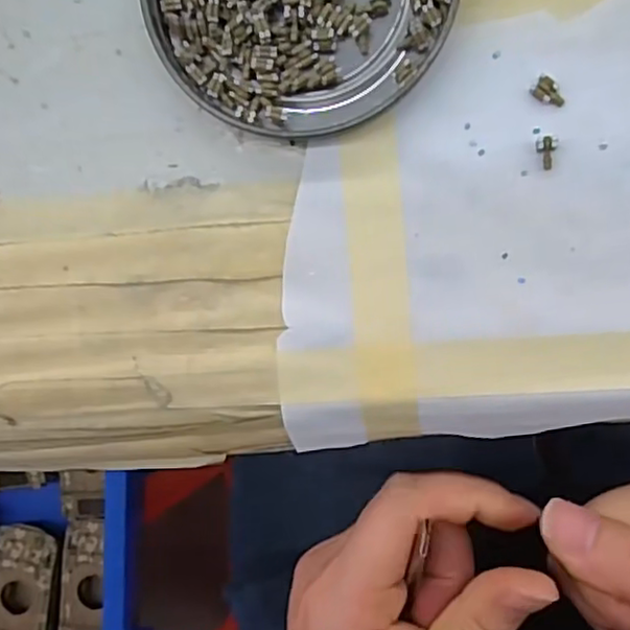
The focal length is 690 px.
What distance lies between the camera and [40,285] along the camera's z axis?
19.4 cm

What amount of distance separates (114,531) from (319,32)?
0.366 m

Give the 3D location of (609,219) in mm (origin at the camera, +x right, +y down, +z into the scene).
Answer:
(75, -24, 171)

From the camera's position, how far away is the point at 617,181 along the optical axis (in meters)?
0.170

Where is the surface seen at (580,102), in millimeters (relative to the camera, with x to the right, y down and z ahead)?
(67, -53, 172)

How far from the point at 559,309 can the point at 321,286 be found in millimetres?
62

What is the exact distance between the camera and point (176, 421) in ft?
0.634

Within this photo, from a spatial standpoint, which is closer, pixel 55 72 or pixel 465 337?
pixel 465 337

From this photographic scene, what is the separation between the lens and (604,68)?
0.170 m

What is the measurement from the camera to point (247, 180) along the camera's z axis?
0.630 feet

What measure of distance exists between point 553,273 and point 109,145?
12.5cm

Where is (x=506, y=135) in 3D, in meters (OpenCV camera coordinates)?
(0.049, -0.045, 0.177)

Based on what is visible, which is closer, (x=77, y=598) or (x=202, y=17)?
(x=202, y=17)

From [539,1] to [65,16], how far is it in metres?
0.126

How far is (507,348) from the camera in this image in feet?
0.579

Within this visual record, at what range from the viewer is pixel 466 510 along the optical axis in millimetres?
197

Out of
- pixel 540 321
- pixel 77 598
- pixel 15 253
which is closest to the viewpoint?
pixel 540 321

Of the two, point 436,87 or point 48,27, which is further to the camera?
point 48,27

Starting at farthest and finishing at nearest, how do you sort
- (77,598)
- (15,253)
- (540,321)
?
(77,598), (15,253), (540,321)

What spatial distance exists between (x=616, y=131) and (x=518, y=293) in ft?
0.152

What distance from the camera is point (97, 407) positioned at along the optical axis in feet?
0.642

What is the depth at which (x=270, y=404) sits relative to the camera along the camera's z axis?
0.189 m

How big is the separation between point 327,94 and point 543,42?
0.056m
